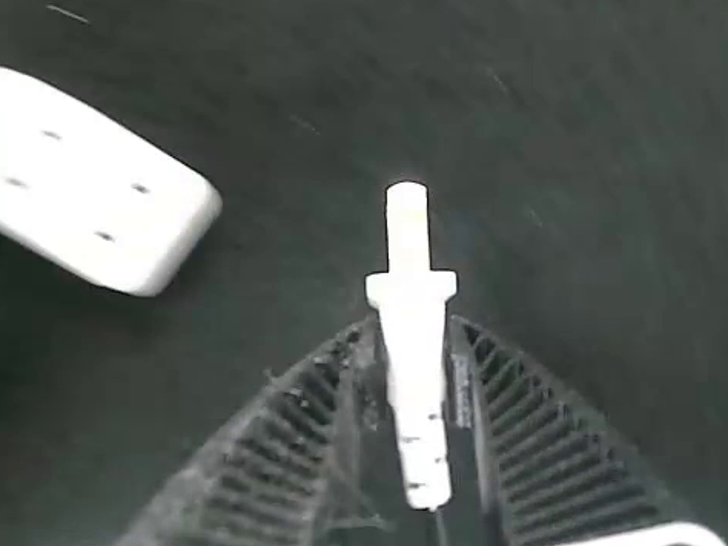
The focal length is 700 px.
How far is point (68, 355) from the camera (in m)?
0.16
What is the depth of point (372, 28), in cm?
17.6
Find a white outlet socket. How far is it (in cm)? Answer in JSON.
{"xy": [91, 207], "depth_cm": 14.2}
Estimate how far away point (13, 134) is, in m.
0.14
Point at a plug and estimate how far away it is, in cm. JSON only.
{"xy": [409, 351], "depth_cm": 12.0}
